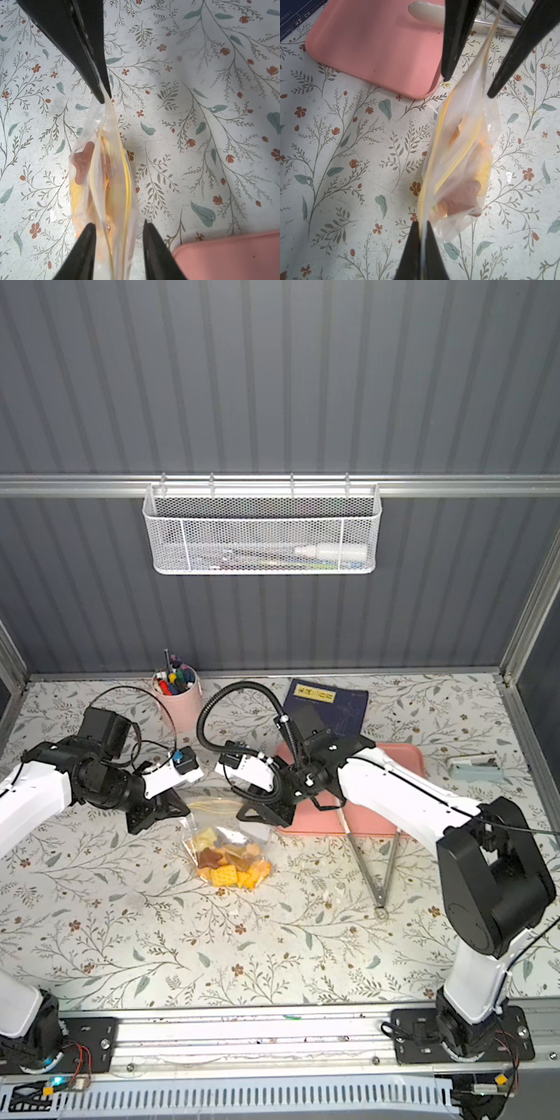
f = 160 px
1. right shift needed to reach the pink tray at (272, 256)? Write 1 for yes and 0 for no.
1
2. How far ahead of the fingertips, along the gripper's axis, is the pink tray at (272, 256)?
1.8 inches
